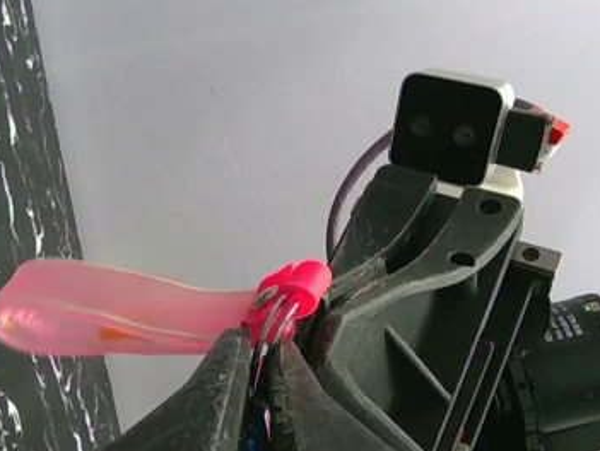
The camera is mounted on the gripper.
In this image, the point at (43, 415) is behind the point at (465, 431) by roughly 0.26 m.
In this image, the point at (541, 205) is behind the point at (258, 373) by roughly 0.57 m.
In this image, the point at (313, 161) is behind the point at (394, 243) by roughly 0.49 m.
From where the picture was taken, the point at (282, 94) is about 0.71 m away.
The straight-line distance between the point at (465, 431) and the point at (258, 373) is 0.11 m.
